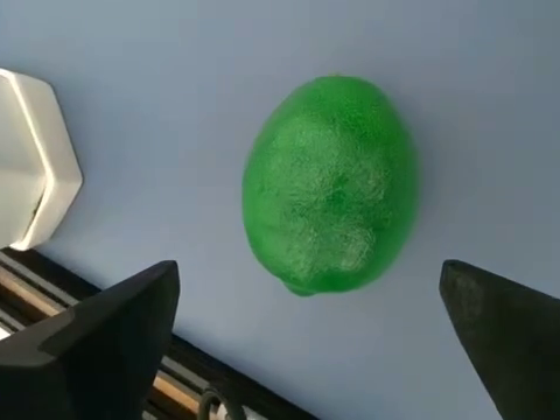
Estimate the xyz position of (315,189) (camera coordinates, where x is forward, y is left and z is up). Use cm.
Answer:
(12.8, -1.2, 0.7)

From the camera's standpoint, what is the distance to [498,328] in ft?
0.270

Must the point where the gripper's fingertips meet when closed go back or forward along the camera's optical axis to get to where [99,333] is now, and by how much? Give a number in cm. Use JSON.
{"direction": "back", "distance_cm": 4.2}

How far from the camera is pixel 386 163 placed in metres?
0.127

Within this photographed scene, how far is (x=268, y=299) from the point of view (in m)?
0.211

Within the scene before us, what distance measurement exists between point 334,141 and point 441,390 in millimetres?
139

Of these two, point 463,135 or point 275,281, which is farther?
point 275,281

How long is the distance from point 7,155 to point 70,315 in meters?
0.180

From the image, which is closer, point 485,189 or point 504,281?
point 504,281

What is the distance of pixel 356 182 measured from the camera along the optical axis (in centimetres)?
12.5

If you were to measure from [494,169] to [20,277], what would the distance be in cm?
30.5

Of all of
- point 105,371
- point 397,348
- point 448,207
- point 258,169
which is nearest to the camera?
point 105,371

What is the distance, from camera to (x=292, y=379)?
8.47 inches

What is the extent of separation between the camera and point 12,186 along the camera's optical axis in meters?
0.210

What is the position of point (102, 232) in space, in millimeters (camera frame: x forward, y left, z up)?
(253, 120, -15)

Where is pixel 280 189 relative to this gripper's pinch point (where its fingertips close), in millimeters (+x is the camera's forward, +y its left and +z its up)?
(23, 8, 27)

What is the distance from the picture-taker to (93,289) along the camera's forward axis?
26.5 cm

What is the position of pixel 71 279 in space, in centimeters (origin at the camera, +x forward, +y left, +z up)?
(26.5, 14.8, -4.9)

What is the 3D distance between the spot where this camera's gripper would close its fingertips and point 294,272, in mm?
28

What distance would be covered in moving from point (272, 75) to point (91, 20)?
0.122 meters

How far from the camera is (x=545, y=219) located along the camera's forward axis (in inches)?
5.97

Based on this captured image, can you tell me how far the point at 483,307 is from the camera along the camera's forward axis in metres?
0.087

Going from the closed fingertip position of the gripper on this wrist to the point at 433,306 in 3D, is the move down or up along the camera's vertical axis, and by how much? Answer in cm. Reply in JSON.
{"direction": "down", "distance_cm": 2.5}

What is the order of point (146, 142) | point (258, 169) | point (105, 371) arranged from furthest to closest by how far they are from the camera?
point (146, 142) → point (258, 169) → point (105, 371)

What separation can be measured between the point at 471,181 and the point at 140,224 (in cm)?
18.8

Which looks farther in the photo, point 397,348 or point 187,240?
point 187,240

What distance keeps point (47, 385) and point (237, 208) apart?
0.511ft
